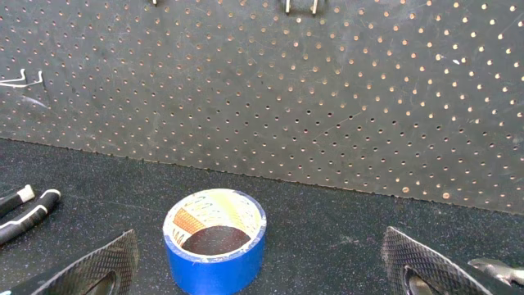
Prompt: With equal real widths, which would appear wider in the image: the metal hook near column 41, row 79 or the tape roll?
Response: The tape roll.

Prompt: If the camera pans steadily, which direction, left or right, keeps the metal hook in view the longest?
Response: Left.

Prompt: If the metal hook and the tape roll were slid sideways until both sat on one line of sight from the camera, which would be hidden behind the other, the metal hook or the tape roll?
Response: The metal hook.

Prompt: Explaining to a person looking back at the camera: is the tape roll on their right or left relative to the metal hook?
Response: Left.

Prompt: Pulling the pegboard near column 357, row 97 to centre it in the picture: is the leading edge its left or right side?
Response: Left.

